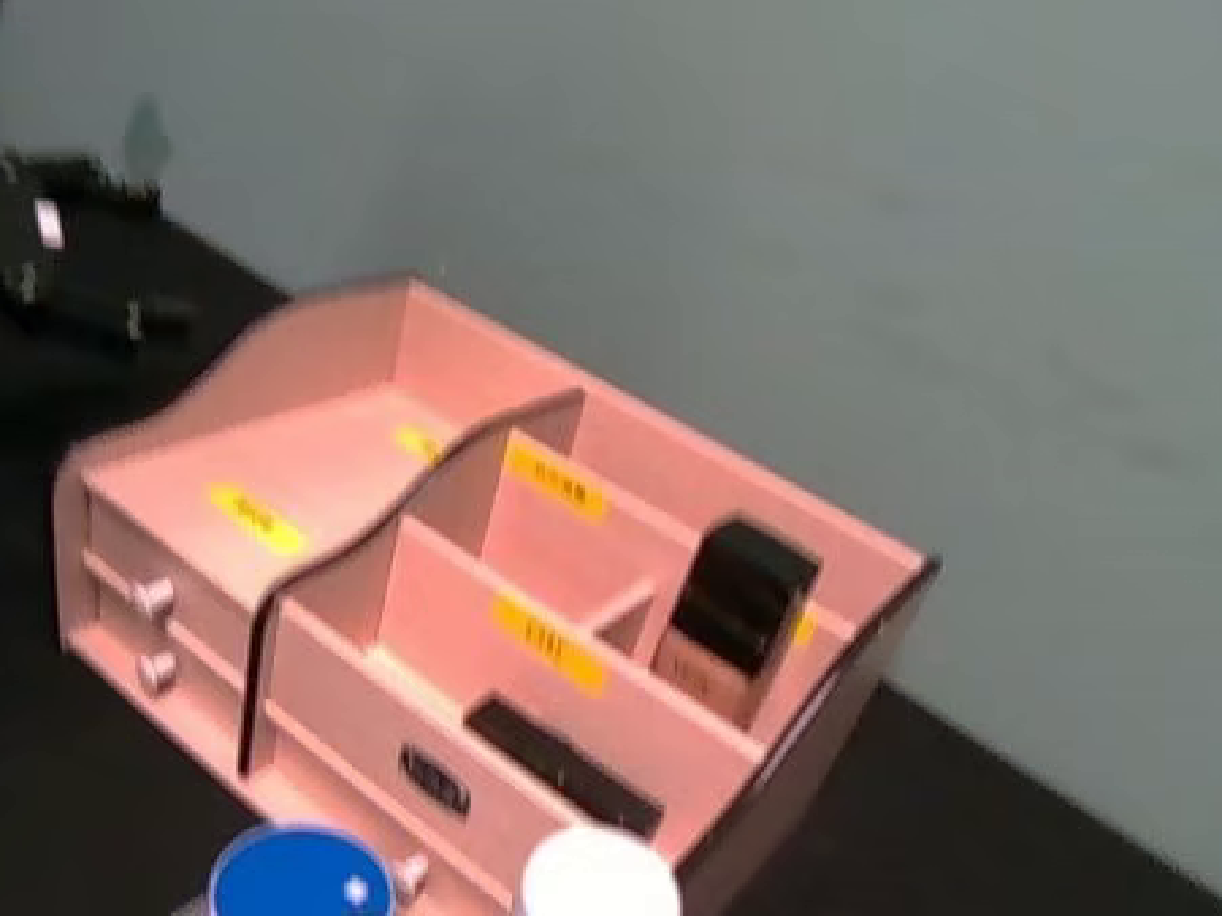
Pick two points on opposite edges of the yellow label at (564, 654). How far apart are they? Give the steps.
True size ≈ 5.0 cm
Endpoints: (493, 601), (604, 684)
Apparent size = √((604 - 493)² + (684 - 601)²) = 139 px
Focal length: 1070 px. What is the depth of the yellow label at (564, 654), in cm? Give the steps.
Depth = focal length · true size / apparent size = 1070 · 5.0 / 139 = 38.5 cm
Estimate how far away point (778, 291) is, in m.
0.567
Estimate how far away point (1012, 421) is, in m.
0.514
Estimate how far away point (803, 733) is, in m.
0.341
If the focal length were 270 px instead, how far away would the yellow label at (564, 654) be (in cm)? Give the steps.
Depth = focal length · true size / apparent size = 270 · 5.0 / 139 = 9.7 cm
